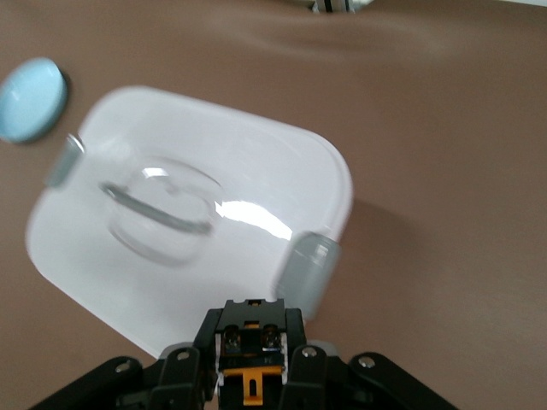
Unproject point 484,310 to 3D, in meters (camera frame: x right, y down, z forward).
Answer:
(0.218, 0.109, 0.343)

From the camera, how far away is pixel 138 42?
2.087 ft

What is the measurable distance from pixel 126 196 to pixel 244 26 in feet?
1.24

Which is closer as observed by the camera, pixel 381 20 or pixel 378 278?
pixel 378 278

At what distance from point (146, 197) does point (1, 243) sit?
46.7 centimetres

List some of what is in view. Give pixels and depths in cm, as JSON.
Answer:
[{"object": "orange switch", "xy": [252, 381], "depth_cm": 12.4}]

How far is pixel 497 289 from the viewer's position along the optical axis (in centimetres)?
34.5

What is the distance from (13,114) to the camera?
2.253 ft

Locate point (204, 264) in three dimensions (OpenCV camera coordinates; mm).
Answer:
(-62, 50, 287)

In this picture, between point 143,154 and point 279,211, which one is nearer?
point 279,211

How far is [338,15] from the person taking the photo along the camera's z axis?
489 millimetres

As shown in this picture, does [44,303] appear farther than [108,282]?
Yes

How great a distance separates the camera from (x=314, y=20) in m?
0.50

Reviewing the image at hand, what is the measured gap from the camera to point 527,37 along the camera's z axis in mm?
410

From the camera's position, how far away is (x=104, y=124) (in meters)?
0.38

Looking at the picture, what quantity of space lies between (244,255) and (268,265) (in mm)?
23

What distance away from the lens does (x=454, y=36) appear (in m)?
0.44

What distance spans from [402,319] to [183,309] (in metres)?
0.24
